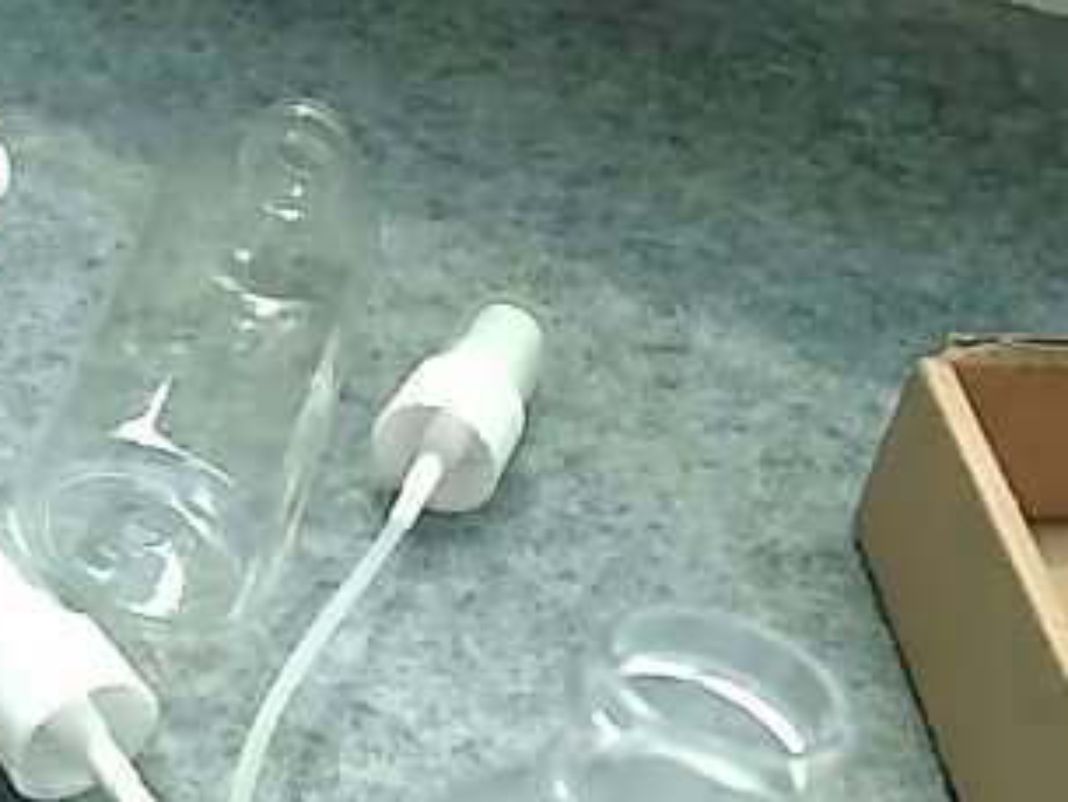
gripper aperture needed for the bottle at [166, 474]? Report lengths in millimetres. 47 mm.
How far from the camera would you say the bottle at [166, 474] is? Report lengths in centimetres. 27 cm.
